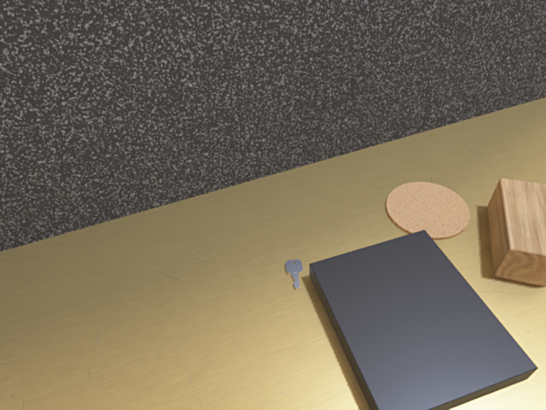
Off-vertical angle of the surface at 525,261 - 0°
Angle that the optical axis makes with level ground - 44°
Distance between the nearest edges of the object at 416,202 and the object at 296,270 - 13.2 cm
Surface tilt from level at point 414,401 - 0°
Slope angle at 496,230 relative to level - 90°
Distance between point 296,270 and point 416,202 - 18.9 cm
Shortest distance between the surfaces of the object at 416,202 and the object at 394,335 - 0.9 cm
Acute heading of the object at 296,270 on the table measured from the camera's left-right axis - 86°
